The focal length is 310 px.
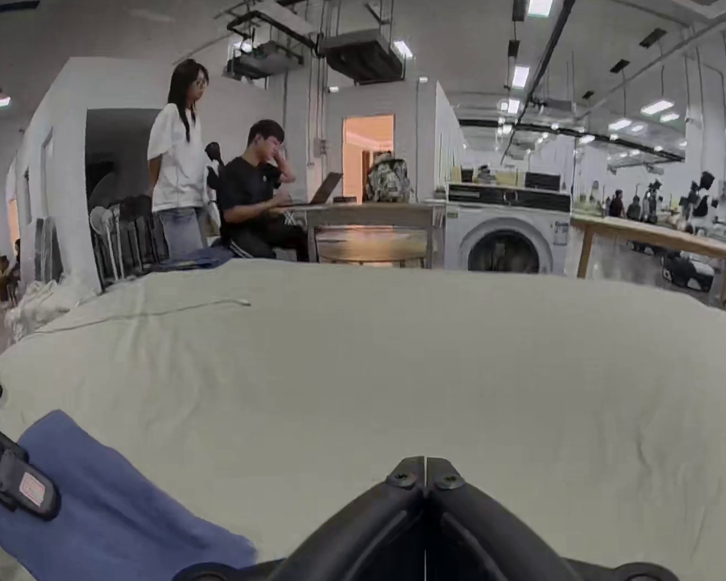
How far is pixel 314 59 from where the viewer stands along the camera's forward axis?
5.406m

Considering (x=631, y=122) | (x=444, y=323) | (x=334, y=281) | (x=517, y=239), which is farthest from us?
(x=631, y=122)

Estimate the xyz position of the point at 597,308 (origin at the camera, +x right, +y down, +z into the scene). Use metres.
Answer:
(0.559, 0.033, 0.609)

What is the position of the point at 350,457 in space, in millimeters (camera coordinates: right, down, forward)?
(-18, 171, 296)

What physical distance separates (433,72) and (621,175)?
212.81 inches

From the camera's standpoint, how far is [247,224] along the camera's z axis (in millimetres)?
1841

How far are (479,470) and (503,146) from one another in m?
8.493

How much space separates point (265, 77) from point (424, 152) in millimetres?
3733

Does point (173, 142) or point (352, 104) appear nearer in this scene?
point (173, 142)

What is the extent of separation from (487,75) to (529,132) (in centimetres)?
182.6

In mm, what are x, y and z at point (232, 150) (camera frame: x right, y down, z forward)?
(-2442, -2536, 5173)

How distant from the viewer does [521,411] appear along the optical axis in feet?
1.083

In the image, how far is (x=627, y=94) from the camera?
4990 millimetres

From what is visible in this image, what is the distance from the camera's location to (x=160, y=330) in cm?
60.7

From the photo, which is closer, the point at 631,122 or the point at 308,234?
the point at 308,234

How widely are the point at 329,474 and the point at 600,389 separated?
37.8cm

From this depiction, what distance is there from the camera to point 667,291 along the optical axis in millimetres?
711

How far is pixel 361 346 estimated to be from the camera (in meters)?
0.516

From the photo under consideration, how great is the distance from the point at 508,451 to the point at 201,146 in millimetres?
2103

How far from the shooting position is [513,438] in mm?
291

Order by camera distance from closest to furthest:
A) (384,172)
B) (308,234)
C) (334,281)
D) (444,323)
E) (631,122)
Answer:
1. (444,323)
2. (334,281)
3. (384,172)
4. (308,234)
5. (631,122)

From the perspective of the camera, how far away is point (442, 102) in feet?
19.635

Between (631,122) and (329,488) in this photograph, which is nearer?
(329,488)
